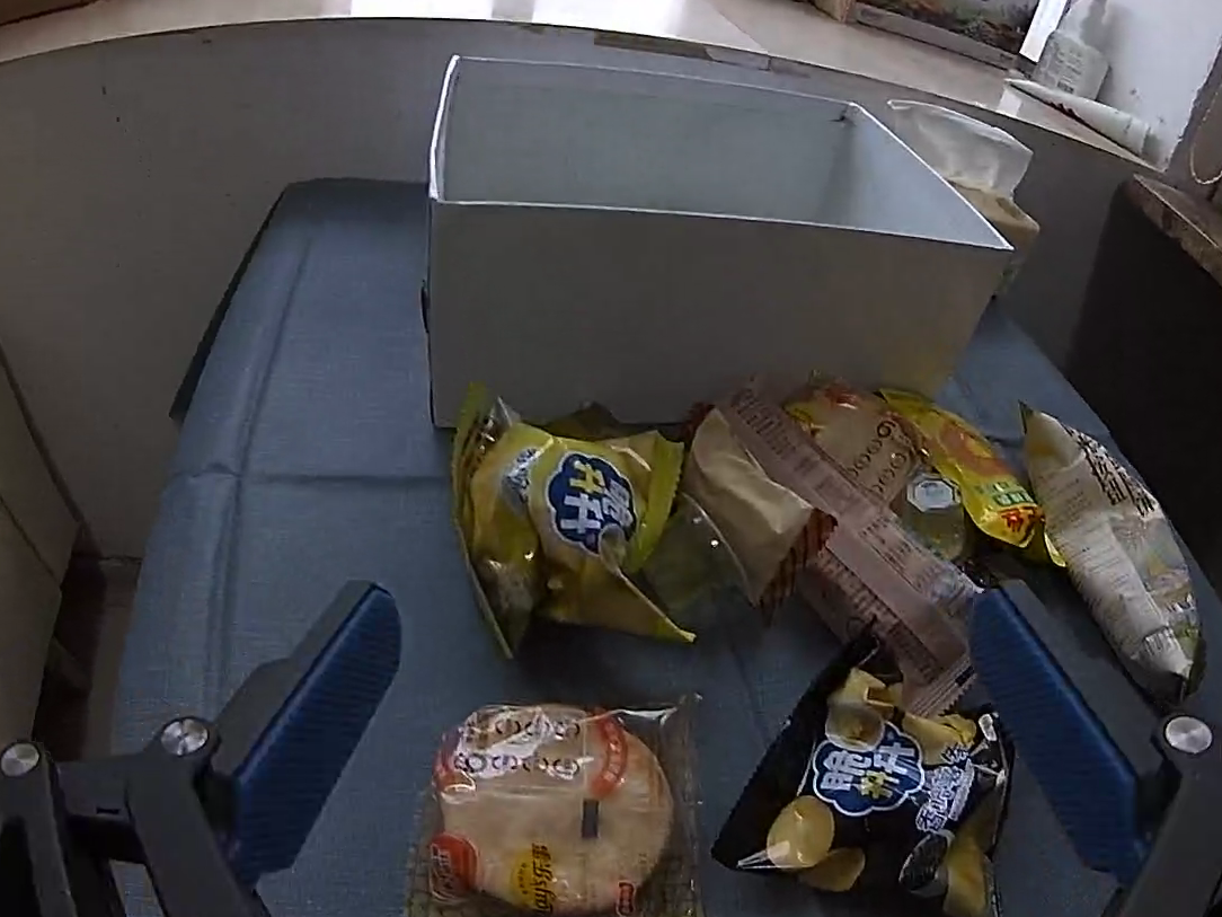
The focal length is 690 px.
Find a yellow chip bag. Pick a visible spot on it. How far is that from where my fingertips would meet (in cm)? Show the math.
Where the fingertips would meet: pixel (689, 567), depth ≈ 13.1 cm
Yellow chip bag: pixel (555, 519), depth ≈ 22.1 cm
Ahead = object depth − fingertip depth = 22.1 − 13.1 = 9.0 cm
Right of the fingertips ≈ -4.4 cm
Down from the fingertips ≈ 0.8 cm
Total distance = √(ahead² + right² + down²) = √(9.0² + (-4.4)² + 0.8²) = 10.0 cm
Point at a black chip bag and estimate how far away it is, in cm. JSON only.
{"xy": [868, 793], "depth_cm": 19.8}
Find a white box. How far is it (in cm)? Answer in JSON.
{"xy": [636, 244], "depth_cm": 27.6}
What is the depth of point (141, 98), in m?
0.375
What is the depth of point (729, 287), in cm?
30.4
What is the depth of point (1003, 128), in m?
0.599
